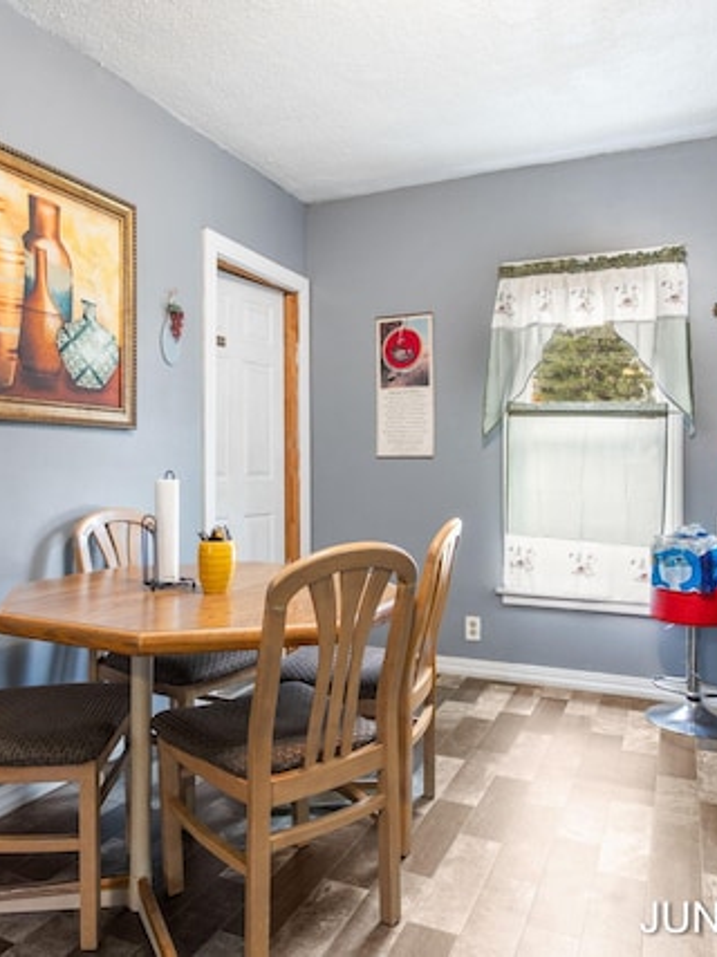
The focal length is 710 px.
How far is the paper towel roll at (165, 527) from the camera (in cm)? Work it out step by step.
Edge pixels: (167, 472), (166, 584)
True size: about 32.0 cm
Size in pixels = sqrt((167 - 166)^2 + (584 - 472)^2) = 112 px
Distance from the camera = focal length * true size / size in pixels = 710 * 32.0 / 112 = 202.9 cm
